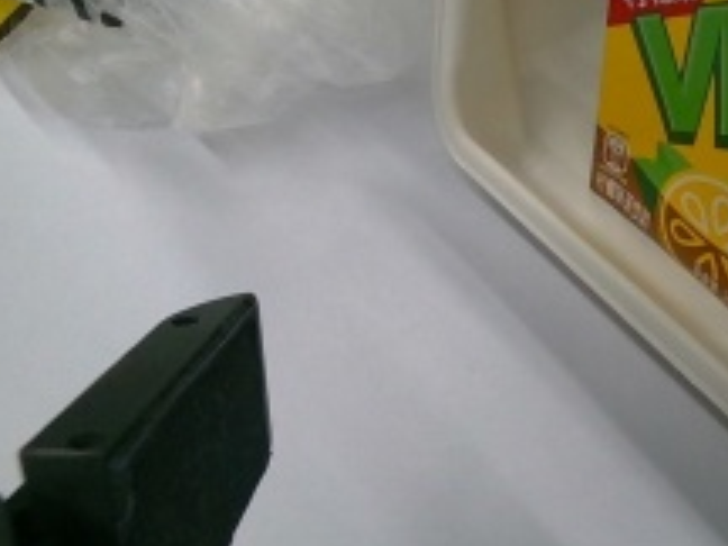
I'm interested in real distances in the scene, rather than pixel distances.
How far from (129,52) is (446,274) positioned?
11.6 cm

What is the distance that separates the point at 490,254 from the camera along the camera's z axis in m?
0.195

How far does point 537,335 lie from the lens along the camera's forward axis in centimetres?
17.8

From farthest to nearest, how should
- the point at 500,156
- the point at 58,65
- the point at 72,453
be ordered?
the point at 58,65, the point at 500,156, the point at 72,453

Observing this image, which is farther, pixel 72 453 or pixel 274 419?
pixel 274 419

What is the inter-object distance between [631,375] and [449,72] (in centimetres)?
8.6

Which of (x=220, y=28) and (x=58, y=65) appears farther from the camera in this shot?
(x=58, y=65)

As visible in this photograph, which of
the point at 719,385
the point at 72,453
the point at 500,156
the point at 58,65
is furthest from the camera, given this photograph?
the point at 58,65

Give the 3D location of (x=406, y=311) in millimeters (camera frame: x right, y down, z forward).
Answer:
(11, 10, 190)

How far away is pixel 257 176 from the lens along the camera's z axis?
0.228 meters

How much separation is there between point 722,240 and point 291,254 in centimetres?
11.3

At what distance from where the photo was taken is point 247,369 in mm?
92

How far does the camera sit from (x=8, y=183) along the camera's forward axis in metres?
0.245

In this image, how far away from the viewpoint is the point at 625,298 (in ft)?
0.549

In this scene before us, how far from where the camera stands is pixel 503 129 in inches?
7.79

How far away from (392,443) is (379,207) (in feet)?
0.236

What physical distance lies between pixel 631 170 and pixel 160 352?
0.131 metres

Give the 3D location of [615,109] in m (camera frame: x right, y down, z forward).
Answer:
(0.060, -0.039, 0.168)

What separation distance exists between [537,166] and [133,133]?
5.12 inches

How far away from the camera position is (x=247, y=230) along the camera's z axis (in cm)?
21.6

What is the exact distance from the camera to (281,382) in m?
0.185

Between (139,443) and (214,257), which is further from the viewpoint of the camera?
(214,257)

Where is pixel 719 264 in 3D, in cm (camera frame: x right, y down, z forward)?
(8.4, -0.2, 16.2)
